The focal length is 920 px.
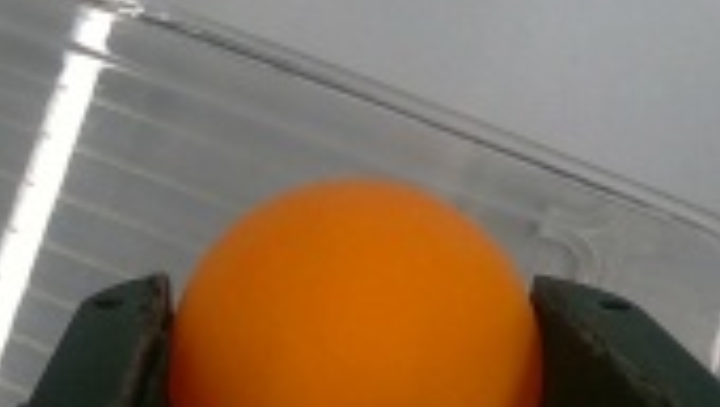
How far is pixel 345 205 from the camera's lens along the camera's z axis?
91mm

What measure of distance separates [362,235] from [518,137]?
0.103 meters

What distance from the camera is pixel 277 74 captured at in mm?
186

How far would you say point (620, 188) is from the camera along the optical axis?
0.183 m

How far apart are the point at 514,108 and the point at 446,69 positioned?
0.049ft

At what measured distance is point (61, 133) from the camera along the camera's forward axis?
0.613 ft

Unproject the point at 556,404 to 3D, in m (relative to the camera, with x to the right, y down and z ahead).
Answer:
(0.019, 0.019, 0.089)

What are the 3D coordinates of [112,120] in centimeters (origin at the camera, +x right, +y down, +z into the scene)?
(-5.1, -1.7, 18.6)

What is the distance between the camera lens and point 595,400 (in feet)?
0.273

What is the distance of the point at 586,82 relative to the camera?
184 millimetres

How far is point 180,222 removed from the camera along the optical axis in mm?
186

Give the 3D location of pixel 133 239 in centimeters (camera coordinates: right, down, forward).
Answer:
(-4.7, 0.7, 18.6)

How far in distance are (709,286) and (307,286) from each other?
0.405ft

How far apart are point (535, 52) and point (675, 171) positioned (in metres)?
0.035

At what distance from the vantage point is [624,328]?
90 mm

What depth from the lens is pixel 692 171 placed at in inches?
7.19

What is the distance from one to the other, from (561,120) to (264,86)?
0.058 metres

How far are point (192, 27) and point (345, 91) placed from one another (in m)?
0.033
